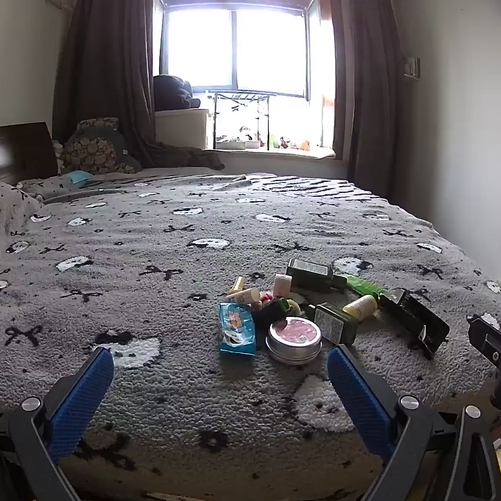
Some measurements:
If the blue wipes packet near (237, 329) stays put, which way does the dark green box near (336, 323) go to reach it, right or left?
left
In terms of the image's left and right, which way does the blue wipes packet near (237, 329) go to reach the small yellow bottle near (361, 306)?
right
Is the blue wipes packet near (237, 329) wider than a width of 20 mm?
Yes.
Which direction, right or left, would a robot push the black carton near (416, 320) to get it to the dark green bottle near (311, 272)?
left
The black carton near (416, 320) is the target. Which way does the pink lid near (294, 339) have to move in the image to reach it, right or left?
right
